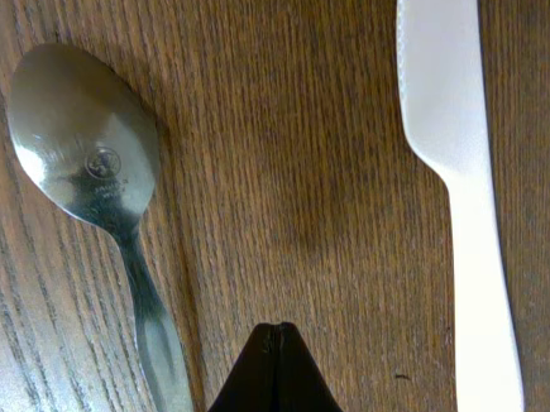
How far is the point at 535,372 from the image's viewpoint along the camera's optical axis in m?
0.141

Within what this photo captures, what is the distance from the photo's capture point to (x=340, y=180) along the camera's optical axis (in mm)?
111

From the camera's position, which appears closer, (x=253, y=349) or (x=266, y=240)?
(x=253, y=349)

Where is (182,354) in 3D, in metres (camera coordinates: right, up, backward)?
(-0.026, -0.042, -0.117)

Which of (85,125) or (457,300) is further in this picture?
(457,300)

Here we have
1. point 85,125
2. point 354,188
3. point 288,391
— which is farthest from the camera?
point 354,188

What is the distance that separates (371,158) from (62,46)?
7.9 cm

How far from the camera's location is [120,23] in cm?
9.2

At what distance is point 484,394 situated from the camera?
0.136 metres

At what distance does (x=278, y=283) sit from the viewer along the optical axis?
0.381ft

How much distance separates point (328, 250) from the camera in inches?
4.56

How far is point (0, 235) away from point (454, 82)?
11.9 cm

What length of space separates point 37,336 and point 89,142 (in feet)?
0.186

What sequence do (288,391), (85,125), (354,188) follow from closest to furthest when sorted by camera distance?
1. (288,391)
2. (85,125)
3. (354,188)

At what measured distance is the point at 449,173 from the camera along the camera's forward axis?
0.110 meters

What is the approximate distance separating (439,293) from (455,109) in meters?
0.056

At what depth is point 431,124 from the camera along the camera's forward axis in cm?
10.4

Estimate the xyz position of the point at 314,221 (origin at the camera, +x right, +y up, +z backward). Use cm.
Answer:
(1.1, -0.4, -11.3)

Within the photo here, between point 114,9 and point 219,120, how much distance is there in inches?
1.32

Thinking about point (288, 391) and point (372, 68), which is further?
point (372, 68)

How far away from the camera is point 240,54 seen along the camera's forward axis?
0.322 feet

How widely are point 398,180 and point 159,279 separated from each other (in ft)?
0.231

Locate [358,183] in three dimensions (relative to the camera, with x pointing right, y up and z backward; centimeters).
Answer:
(2.3, 0.6, -11.2)
